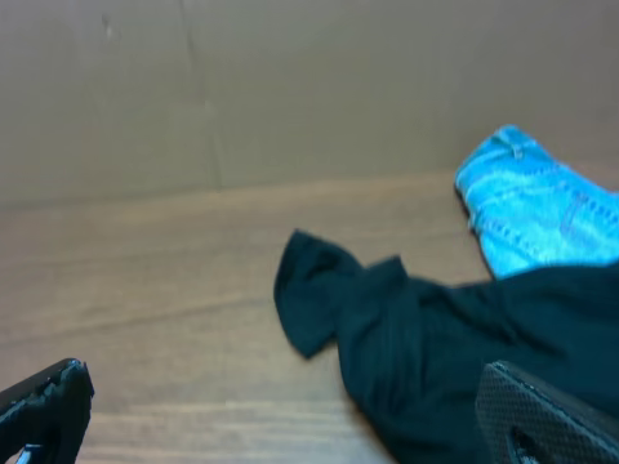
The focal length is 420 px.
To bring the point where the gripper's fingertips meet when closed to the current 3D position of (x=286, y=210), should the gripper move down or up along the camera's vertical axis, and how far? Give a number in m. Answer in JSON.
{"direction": "up", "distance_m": 0.063}

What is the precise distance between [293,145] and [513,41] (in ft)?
1.01

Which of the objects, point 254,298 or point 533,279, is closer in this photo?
point 533,279

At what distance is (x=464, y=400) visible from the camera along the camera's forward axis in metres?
0.28

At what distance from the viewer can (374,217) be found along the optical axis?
1.739 feet

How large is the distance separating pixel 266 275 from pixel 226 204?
7.13 inches

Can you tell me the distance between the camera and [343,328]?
0.33m

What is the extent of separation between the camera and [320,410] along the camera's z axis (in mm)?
308

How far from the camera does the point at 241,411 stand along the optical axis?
12.23 inches

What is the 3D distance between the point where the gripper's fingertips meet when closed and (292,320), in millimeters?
286

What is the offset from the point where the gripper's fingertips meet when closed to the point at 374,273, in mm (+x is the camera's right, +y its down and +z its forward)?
(60, 0, 258)

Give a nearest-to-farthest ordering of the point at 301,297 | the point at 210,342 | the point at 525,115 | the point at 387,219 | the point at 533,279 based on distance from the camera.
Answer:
the point at 533,279 < the point at 210,342 < the point at 301,297 < the point at 387,219 < the point at 525,115

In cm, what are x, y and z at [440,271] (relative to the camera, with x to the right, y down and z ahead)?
(13.2, 4.0, 43.3)

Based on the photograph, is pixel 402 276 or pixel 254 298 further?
pixel 254 298

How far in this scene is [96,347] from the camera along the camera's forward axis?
1.227ft

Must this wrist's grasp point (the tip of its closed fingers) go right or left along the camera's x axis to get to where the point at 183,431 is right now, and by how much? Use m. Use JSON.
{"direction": "left", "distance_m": 0.086}

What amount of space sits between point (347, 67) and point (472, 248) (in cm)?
27.6

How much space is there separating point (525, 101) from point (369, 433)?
1.624ft

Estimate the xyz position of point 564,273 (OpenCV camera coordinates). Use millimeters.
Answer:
(196, 32, 334)

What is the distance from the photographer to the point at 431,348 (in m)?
0.32

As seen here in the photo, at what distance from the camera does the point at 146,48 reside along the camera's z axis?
1.702 ft

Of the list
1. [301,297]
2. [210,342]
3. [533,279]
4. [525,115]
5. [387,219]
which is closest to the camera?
[533,279]

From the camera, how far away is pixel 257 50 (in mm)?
528

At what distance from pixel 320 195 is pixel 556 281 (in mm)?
325

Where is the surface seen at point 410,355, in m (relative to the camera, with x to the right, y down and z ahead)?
(0.072, 0.089, 0.305)

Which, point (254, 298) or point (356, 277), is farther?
point (254, 298)

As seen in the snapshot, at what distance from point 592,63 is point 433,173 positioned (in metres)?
0.23
